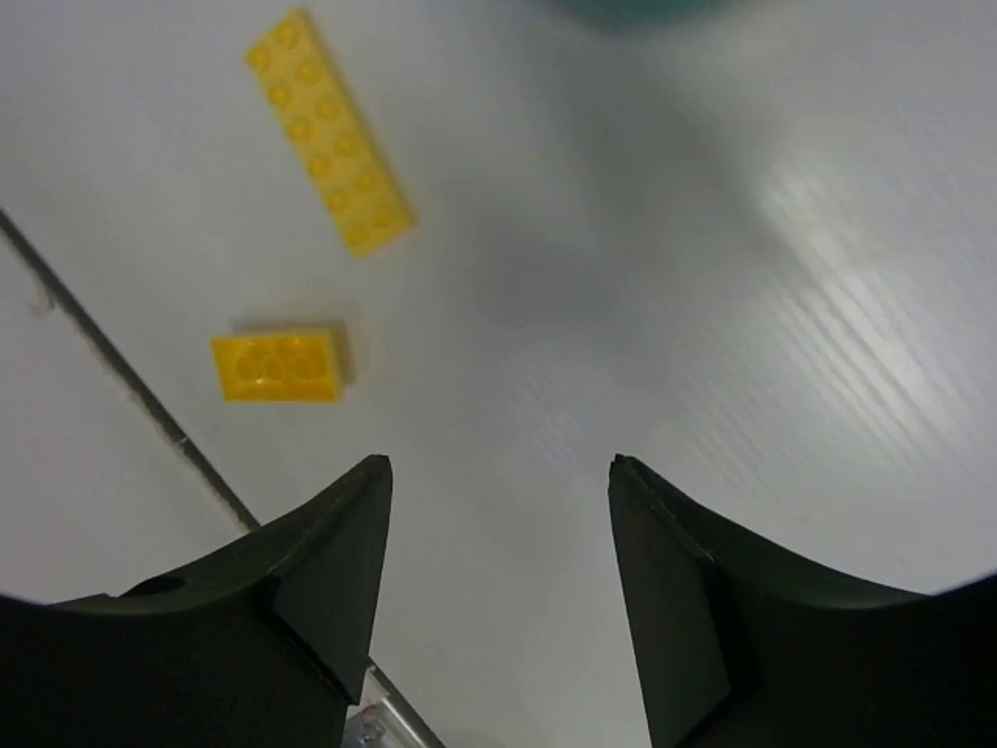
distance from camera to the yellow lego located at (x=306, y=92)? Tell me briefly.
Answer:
Measured from the camera, the yellow lego located at (x=306, y=92) is 24.7 cm away.
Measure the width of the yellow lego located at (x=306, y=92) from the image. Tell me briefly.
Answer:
The width across the yellow lego located at (x=306, y=92) works out to 3.1 cm.
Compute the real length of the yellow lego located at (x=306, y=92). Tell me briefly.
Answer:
The actual length of the yellow lego located at (x=306, y=92) is close to 9.5 cm.
